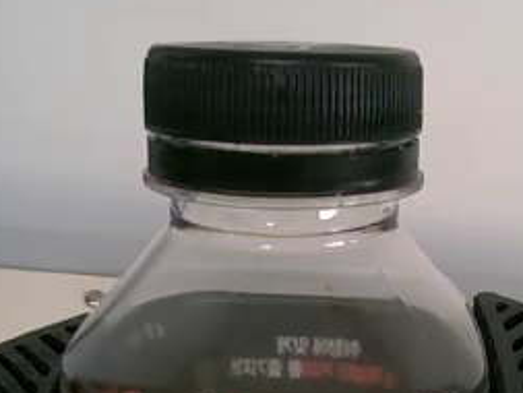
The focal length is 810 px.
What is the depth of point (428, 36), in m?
0.482
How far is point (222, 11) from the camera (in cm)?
45.3
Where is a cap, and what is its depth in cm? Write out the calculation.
Position in the image: (247, 118)
Edge pixels: (145, 118), (420, 118)
Size in the image = 420 - 145 = 275 px
Physical size ≈ 3.5 cm
Distance from the camera = focal length * physical size / size in the image = 810 * 3.5 / 275 = 10.3 cm
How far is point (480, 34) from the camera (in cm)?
48.5
